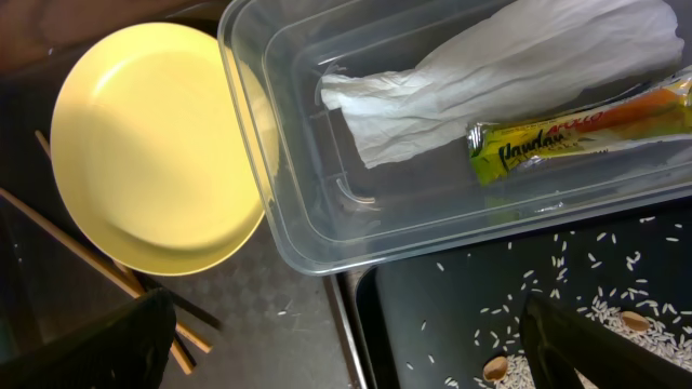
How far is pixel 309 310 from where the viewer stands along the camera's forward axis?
274mm

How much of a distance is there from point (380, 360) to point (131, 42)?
306 mm

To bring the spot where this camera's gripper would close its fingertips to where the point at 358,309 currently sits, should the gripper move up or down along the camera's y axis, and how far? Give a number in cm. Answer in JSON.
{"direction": "down", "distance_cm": 5.4}

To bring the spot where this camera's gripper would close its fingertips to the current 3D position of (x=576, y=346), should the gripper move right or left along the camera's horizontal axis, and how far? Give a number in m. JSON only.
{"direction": "right", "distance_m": 0.049}

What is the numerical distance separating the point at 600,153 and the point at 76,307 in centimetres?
42.9

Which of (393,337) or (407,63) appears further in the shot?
(393,337)

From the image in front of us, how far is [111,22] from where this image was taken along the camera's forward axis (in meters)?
0.276

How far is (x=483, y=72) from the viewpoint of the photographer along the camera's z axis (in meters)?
0.216

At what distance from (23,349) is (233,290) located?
0.717ft

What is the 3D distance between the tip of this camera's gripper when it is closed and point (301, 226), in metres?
0.088

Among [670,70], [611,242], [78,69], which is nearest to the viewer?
[670,70]

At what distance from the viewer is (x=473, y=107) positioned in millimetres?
224

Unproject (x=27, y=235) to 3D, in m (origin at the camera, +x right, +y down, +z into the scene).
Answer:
(-0.280, 0.037, 0.309)

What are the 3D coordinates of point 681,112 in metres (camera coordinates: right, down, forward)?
(0.191, -0.045, 0.196)

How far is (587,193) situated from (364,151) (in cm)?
14.4

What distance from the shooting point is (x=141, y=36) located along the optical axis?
0.847ft

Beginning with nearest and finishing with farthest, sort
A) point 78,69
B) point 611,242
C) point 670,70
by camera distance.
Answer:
point 670,70, point 611,242, point 78,69

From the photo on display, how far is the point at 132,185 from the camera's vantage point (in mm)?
286

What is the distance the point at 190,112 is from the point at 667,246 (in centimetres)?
34.9

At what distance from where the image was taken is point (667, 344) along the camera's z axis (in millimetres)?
234

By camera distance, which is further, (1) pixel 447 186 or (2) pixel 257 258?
(2) pixel 257 258

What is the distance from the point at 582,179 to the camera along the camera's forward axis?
0.226 m

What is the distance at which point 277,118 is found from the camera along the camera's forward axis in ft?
0.621

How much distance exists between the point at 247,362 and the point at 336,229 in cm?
14.0

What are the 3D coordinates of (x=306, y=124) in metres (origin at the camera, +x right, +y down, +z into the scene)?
(-0.026, -0.050, 0.256)

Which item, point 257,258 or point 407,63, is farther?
point 257,258

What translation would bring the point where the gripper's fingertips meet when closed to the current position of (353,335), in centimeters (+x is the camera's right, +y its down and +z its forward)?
(0.8, 7.5, 17.4)
